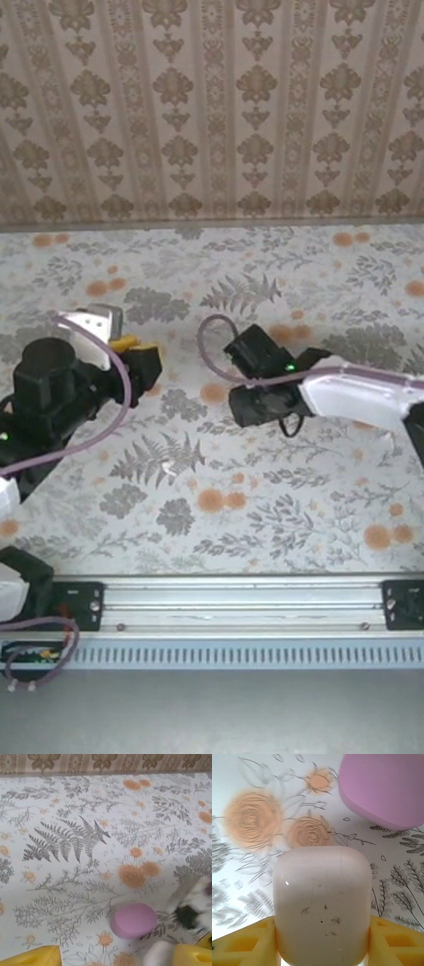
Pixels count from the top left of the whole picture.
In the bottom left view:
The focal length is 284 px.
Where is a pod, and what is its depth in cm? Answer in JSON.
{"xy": [133, 920], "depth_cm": 35.6}
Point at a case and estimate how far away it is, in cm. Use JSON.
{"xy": [157, 959], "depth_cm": 29.7}
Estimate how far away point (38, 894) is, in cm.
37.1
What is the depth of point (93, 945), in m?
0.344
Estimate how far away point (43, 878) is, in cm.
39.0
